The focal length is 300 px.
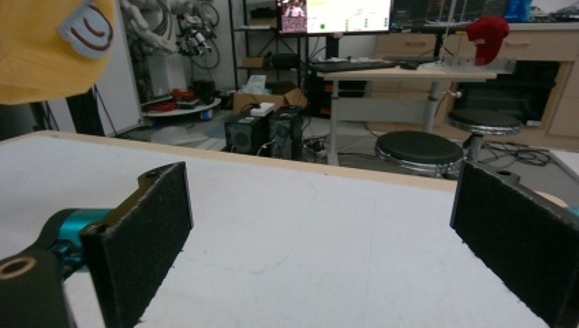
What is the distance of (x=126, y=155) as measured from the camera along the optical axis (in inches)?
19.49

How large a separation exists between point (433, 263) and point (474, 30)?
1437mm

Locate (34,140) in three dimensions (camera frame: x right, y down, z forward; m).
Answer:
(-0.491, -0.045, 0.566)

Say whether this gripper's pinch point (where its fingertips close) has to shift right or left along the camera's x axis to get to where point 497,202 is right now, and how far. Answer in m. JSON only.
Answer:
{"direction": "right", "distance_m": 0.048}

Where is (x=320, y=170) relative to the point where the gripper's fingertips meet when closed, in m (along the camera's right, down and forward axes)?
(0.038, 0.004, 0.342)

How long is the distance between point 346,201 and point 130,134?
103.40 inches

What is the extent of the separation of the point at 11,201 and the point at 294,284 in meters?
0.368

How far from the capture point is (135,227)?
6.7 cm

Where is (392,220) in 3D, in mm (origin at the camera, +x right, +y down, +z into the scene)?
(111, 62, 320)

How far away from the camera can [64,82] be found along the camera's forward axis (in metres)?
0.247

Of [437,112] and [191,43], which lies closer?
[437,112]

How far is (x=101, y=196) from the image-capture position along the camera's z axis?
14.66 inches

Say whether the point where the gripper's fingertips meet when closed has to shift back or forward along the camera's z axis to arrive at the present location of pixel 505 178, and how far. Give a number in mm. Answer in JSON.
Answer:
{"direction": "back", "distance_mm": 32}

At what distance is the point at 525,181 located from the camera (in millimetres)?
1765

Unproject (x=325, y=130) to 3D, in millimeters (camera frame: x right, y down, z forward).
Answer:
(318, -291, 2631)

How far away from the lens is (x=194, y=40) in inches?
110.71

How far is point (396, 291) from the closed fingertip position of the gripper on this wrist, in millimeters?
172

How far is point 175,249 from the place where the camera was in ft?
0.283

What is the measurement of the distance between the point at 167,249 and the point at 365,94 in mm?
2673

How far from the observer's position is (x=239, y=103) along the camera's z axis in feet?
8.994

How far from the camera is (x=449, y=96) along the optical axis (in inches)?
88.94

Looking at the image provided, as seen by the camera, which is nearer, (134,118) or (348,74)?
(348,74)

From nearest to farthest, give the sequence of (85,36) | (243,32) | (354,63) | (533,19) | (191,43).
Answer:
1. (85,36)
2. (354,63)
3. (533,19)
4. (191,43)
5. (243,32)

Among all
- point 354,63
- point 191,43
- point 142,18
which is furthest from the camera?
point 191,43

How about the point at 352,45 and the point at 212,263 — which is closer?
the point at 212,263

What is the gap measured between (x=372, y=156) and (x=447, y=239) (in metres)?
1.881

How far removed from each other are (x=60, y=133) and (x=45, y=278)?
793 millimetres
